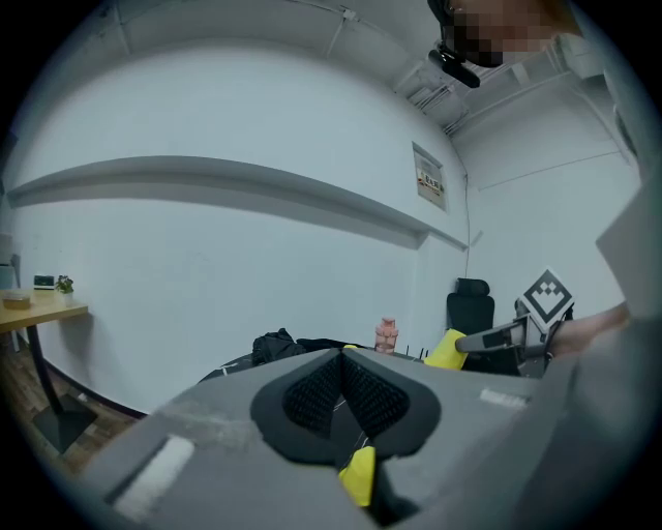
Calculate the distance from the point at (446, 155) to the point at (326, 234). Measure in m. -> around 1.656 meters
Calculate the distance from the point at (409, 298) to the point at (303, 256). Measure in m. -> around 0.832 meters
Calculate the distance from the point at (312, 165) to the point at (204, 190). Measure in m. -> around 0.559 meters
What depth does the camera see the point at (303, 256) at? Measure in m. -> around 0.792 meters
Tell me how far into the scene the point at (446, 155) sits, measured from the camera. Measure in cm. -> around 123.9 centimeters
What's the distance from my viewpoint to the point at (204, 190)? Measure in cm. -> around 59.3 centimeters
